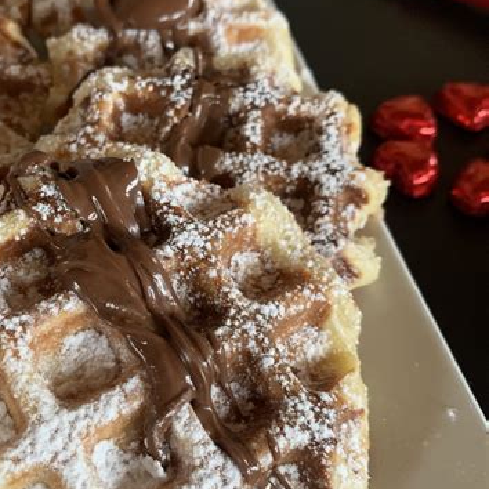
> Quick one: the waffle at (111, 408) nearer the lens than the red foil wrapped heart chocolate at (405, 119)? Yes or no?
yes
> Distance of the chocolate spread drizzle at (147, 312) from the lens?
about 26.8 cm
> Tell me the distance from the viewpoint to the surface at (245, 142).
about 32.5 cm
